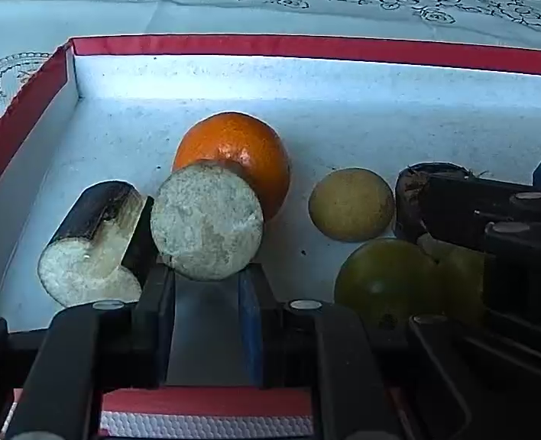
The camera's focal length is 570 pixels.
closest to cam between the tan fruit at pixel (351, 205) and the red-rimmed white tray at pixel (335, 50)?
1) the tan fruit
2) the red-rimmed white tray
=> 1
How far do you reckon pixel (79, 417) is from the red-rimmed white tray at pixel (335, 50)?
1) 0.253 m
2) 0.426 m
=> 1
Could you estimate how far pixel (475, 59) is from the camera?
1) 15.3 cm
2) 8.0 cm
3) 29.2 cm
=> 3
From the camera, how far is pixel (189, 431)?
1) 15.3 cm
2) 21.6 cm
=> 1
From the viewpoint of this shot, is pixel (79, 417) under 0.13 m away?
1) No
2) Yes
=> 2
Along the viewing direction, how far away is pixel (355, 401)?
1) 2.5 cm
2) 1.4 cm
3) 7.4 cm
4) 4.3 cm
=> 3
